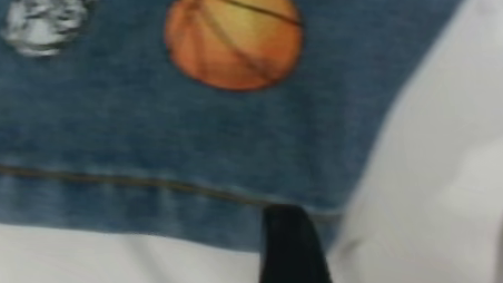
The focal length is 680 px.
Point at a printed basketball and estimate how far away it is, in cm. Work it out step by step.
Position in the image: (233, 29)
Opposite edges: (166, 21), (302, 39)
Span in the image = √((302 - 166)² + (39 - 21)²) = 137 px
Physical span ≈ 3.2 cm
Depth = focal length · physical span / span in the image = 680 · 3.2 / 137 = 15.9 cm
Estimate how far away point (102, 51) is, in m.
0.152
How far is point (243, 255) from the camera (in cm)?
18.8
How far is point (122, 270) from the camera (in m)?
0.186
